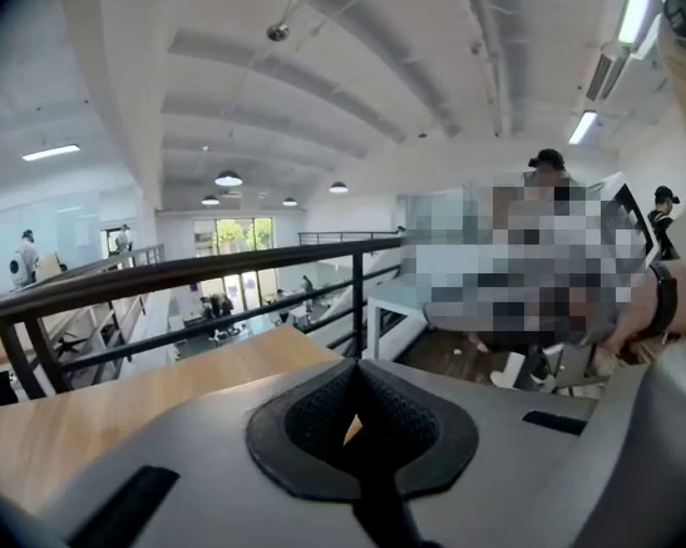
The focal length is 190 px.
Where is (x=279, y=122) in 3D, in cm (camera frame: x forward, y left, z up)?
(371.1, 159.4, 364.8)

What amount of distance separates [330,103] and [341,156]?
2900 mm

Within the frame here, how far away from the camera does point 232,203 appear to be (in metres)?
6.38

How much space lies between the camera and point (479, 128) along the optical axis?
3.35 meters

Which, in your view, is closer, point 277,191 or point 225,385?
point 225,385

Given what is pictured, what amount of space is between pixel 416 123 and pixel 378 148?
68.21 inches

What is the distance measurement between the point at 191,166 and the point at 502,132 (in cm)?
857.1

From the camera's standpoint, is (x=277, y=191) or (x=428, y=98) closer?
(x=428, y=98)

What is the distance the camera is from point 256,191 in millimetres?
6480

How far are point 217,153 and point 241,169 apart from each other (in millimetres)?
1220

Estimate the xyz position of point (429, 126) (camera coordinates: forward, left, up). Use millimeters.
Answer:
(3814, -2202, 3817)

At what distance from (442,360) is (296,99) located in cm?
494.9

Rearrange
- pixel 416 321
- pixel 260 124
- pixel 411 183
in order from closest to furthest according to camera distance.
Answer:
pixel 416 321, pixel 260 124, pixel 411 183

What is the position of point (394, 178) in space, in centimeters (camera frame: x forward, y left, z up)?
(529.6, -156.4, 293.2)

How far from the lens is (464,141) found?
3750 millimetres

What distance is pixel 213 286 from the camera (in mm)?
6369

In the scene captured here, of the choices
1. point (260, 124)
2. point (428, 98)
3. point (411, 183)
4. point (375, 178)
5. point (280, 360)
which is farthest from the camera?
point (375, 178)

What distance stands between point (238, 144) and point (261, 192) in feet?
8.34

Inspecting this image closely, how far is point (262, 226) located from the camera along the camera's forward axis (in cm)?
744.2

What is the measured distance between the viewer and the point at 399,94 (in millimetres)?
2791

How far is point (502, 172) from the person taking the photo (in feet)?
11.17

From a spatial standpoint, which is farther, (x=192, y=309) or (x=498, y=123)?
(x=192, y=309)

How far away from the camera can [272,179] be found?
6592 millimetres
